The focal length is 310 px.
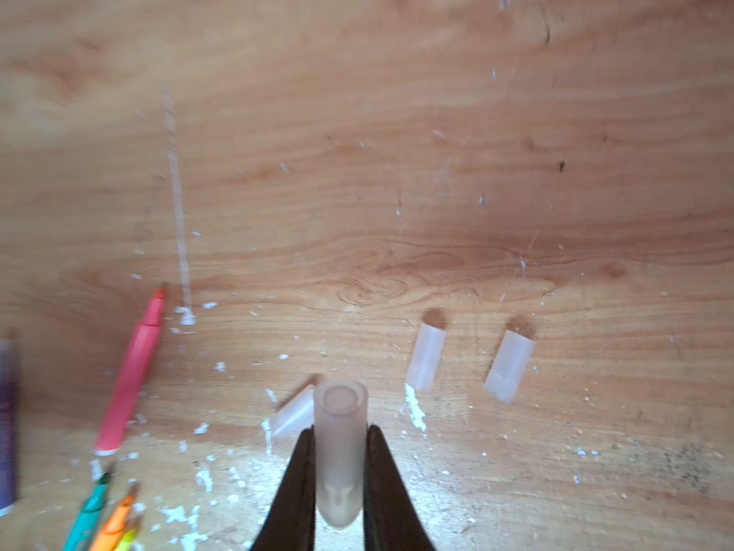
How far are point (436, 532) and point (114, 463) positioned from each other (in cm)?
24.2

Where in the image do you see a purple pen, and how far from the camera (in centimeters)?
(0, 430), 23.8 centimeters

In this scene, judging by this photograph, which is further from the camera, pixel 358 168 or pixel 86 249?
pixel 86 249

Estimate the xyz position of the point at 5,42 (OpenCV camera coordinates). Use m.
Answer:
(-0.362, -0.219, 0.271)

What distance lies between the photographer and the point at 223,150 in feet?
0.746

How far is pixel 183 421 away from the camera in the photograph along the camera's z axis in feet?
0.729

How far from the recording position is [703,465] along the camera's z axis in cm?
17.7

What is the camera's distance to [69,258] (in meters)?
0.245

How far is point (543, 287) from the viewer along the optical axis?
0.628ft

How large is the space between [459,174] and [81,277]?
311 millimetres

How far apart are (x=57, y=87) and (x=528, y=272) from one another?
0.421m

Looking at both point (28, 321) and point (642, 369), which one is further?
point (28, 321)

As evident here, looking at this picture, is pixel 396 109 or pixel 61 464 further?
pixel 61 464

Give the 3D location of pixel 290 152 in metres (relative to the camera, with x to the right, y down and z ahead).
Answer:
(-0.057, -0.085, 0.219)

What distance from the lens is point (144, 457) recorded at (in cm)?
22.6

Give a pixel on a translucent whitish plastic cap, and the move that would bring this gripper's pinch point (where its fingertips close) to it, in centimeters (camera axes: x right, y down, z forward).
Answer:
[339, 419], offset (0.1, -1.0, -0.8)

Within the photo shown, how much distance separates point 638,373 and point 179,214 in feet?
1.031

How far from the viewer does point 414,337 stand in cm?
20.0

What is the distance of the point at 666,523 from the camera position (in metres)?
0.178
